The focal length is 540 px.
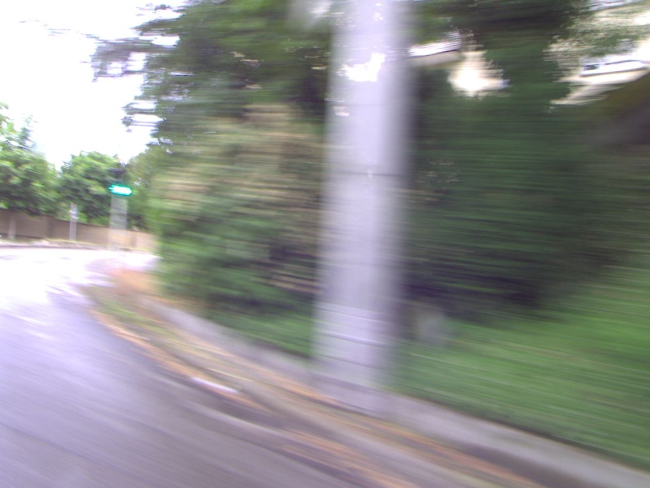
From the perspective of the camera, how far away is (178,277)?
8.98m

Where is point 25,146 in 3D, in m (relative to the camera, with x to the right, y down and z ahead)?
(-23.46, -7.38, 39.83)

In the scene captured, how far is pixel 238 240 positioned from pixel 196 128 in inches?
70.5

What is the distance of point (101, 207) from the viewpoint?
4392cm

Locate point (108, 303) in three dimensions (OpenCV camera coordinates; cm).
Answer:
(-385, 102, 923)

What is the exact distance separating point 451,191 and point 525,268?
965 millimetres

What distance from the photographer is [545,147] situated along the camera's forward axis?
5.36m

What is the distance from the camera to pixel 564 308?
221 inches

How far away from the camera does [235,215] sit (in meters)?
6.09

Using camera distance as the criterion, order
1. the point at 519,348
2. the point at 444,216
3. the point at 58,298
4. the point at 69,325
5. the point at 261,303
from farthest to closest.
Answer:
the point at 58,298
the point at 69,325
the point at 261,303
the point at 444,216
the point at 519,348

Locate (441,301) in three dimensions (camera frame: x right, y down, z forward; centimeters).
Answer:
(113, 54, 559)

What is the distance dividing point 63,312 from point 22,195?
35.8 m

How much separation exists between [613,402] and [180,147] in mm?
5955

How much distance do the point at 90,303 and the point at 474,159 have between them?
302 inches

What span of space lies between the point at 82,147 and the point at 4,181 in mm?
7770

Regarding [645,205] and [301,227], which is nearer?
[301,227]

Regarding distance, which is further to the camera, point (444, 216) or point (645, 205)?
point (645, 205)

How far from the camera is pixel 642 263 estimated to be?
21.2ft

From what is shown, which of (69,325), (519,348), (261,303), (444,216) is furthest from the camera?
(69,325)

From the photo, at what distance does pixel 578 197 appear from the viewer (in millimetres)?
5400

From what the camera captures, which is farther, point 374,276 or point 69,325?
point 69,325

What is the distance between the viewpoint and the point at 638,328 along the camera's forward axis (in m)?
4.37

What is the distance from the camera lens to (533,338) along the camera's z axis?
189 inches
